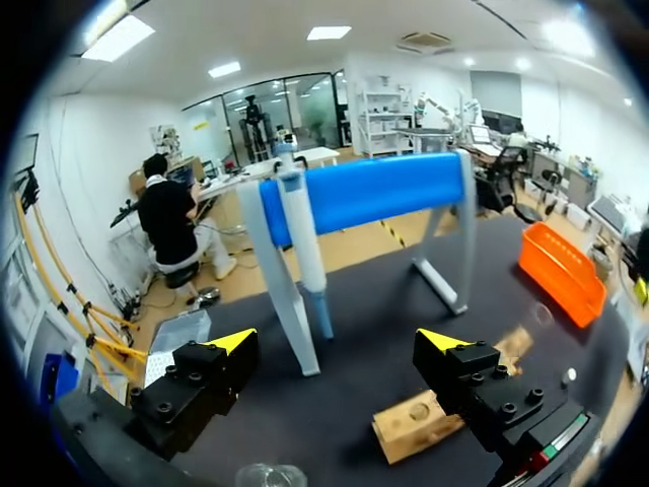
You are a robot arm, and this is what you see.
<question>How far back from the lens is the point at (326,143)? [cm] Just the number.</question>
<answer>523.3</answer>
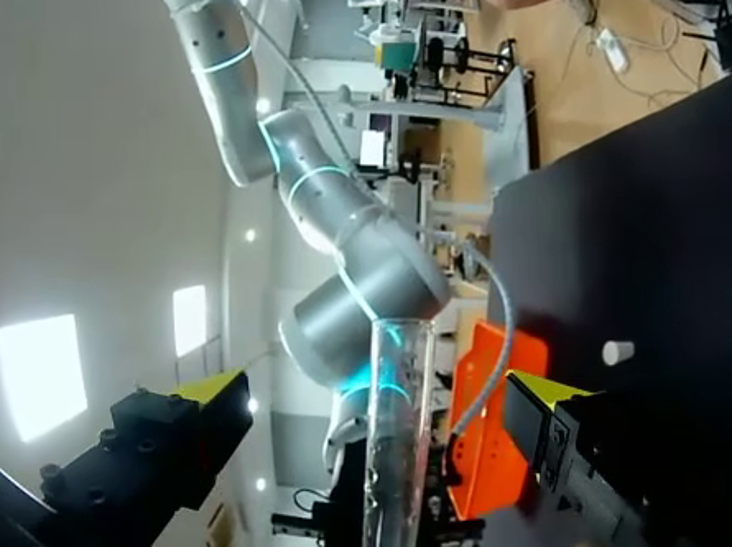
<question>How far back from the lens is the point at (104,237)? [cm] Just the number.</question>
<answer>175.3</answer>
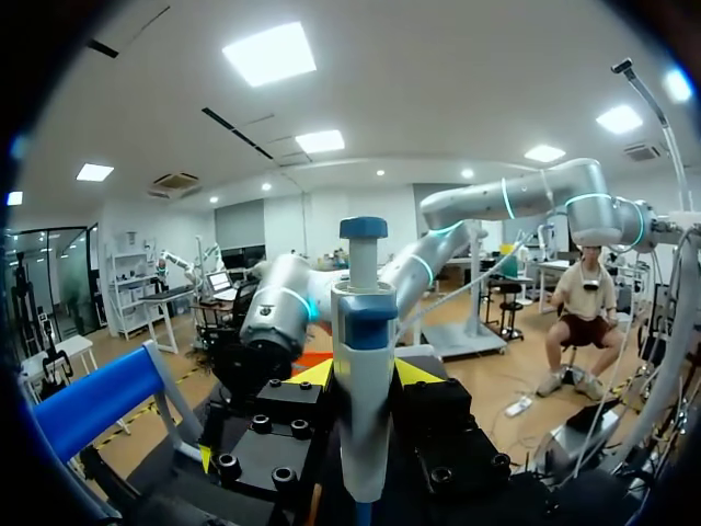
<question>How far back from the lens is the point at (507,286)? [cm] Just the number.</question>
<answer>233.8</answer>
